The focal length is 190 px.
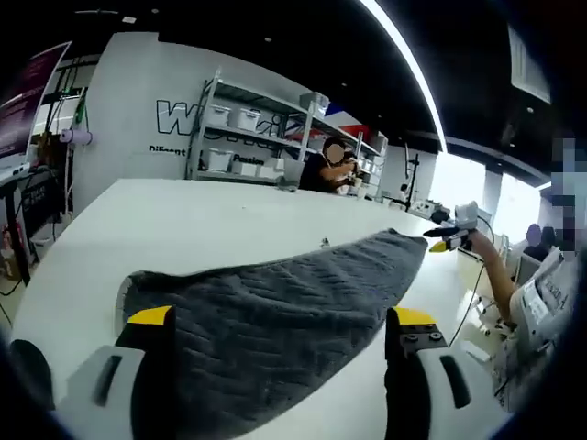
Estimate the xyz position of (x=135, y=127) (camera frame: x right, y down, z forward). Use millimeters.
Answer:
(-1880, -1157, 1632)

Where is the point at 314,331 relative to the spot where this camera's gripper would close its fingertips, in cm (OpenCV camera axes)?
(2.7, 4.9, 2.9)

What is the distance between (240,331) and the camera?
0.14m

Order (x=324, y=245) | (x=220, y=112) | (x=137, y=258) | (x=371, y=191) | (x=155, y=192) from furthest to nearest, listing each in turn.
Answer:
(x=371, y=191) > (x=220, y=112) > (x=155, y=192) > (x=324, y=245) > (x=137, y=258)

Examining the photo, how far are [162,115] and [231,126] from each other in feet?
3.25

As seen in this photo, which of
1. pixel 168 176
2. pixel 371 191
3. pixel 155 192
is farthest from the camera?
pixel 371 191

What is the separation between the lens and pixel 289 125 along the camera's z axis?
10.306ft

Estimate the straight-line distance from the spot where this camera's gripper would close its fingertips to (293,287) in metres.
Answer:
0.11

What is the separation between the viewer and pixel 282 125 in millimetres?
3075

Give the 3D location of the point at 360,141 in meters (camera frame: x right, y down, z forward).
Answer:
(1.564, -1.679, 3.632)

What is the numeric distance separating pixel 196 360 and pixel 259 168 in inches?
99.94

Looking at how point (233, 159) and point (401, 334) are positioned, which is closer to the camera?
point (401, 334)

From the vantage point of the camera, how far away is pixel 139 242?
0.25 m

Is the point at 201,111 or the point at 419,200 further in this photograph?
the point at 419,200

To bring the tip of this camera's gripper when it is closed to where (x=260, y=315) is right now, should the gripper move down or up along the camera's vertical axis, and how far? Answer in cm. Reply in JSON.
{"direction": "down", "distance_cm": 3.8}

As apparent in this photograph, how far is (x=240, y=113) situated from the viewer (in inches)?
75.63

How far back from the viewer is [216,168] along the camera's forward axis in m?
2.22

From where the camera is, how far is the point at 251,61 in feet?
7.55

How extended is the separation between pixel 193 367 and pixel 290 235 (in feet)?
1.16

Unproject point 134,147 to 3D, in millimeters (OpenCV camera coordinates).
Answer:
(-1899, -922, 1718)

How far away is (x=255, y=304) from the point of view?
178 mm

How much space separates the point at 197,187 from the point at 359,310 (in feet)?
2.66

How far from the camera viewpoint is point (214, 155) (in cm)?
212.6

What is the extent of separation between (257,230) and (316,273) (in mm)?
191

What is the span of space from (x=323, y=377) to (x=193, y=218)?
15.92 inches

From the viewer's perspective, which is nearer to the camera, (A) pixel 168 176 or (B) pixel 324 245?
(B) pixel 324 245

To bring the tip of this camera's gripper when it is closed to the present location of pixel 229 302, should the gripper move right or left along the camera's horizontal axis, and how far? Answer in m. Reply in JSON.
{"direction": "left", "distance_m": 0.053}
